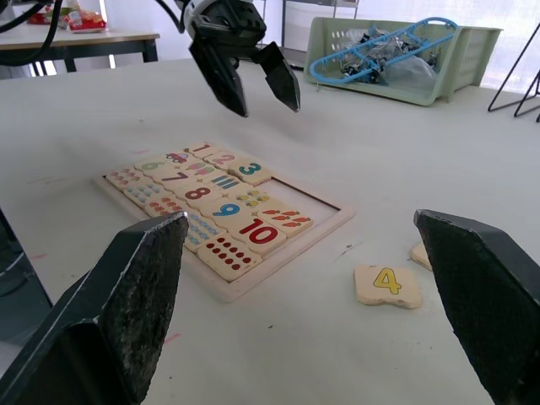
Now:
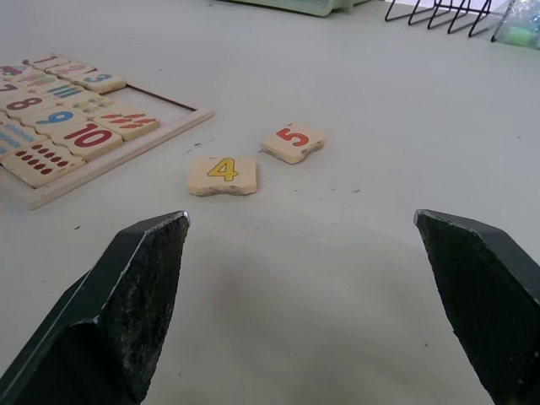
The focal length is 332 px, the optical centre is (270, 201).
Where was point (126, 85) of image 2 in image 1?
[272, 177]
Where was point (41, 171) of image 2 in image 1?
[232, 266]
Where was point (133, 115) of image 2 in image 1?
[289, 212]
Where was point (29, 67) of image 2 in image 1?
[190, 155]
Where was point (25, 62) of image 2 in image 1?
[187, 150]
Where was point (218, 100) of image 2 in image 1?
[355, 199]
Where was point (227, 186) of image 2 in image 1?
[394, 300]
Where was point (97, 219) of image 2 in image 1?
[286, 320]
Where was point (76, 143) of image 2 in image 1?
[250, 238]
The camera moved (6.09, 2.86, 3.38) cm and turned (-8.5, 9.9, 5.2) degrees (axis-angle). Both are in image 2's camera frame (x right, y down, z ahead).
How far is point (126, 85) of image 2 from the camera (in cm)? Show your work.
Same point in image 1: (272, 177)
Lens distortion: small
Without the rotation = (272, 177) rotated by (8.5, -9.9, -5.2) degrees = (209, 128)
Disparity in x = 209 - 126 = 83 px
Pixels from centre = 209 - 270 = -61 px
Depth = (focal length * move right - pixels from centre * move ahead) / disparity = (332 * 6.09 - (-61) * 3.38) / 83 = (2021.88 - (-206.18)) / 83 = 2228.06 / 83 = 26.8 cm
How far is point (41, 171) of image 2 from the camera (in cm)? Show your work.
Same point in image 1: (232, 266)
Lens distortion: small
Without the rotation = (232, 266) rotated by (8.5, -9.9, -5.2) degrees = (177, 223)
Disparity in x = 177 - 41 = 136 px
Pixels from centre = 177 - 270 = -93 px
Depth = (focal length * move right - pixels from centre * move ahead) / disparity = (332 * 6.09 - (-93) * 3.38) / 136 = (2021.88 - (-314.34)) / 136 = 2336.22 / 136 = 17.2 cm
